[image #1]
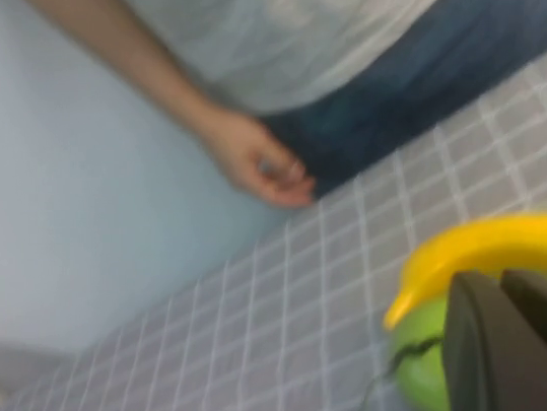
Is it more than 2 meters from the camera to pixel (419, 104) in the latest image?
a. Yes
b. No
b
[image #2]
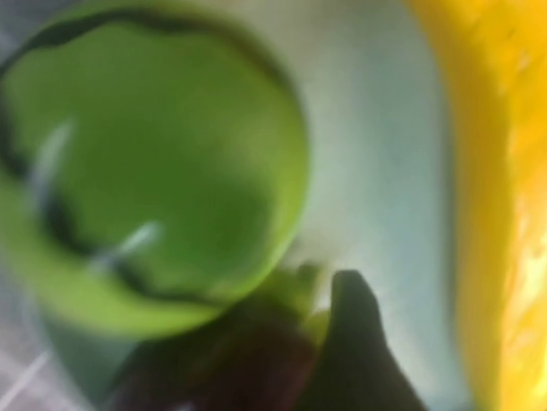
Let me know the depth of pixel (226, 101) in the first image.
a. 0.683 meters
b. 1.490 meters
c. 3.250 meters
a
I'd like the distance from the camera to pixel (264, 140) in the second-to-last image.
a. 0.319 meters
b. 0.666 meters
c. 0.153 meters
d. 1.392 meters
b
